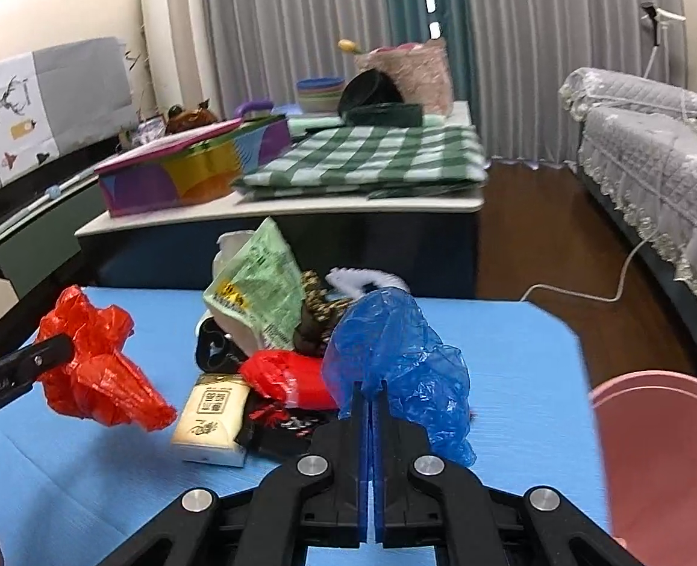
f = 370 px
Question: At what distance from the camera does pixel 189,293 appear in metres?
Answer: Around 0.440 m

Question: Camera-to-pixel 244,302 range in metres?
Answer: Around 0.299 m

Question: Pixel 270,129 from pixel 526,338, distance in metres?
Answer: Around 0.444 m

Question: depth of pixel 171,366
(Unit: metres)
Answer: Around 0.327 m

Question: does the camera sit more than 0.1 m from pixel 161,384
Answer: Yes

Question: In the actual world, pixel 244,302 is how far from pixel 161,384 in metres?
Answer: Around 0.119 m

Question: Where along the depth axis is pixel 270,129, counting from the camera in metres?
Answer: Around 0.510 m

